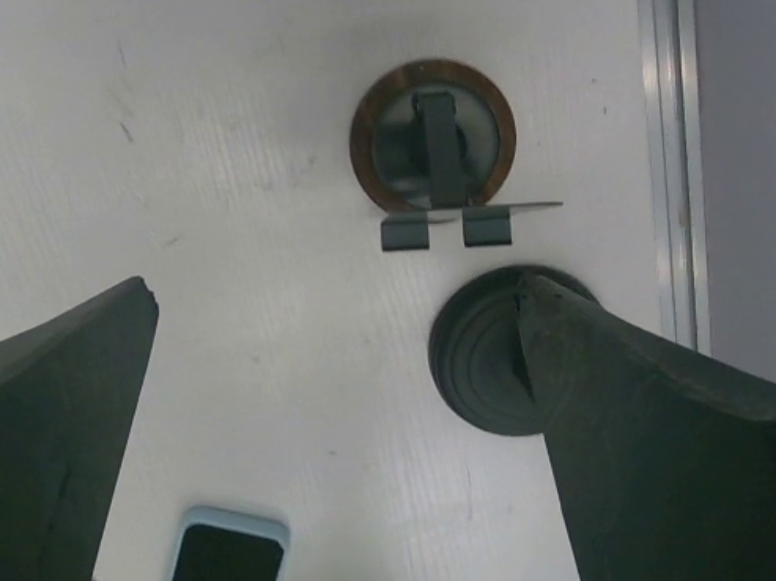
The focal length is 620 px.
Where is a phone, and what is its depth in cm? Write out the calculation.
Pixel: (224, 547)
Opposite edges: (178, 544), (287, 544)
Span in the image = 287 - 178 = 109 px
Physical span ≈ 7.4 cm
Depth = focal length * physical span / span in the image = 620 * 7.4 / 109 = 42.1 cm
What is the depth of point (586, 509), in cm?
10.7
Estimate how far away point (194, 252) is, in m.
0.37
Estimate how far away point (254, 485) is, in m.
0.41
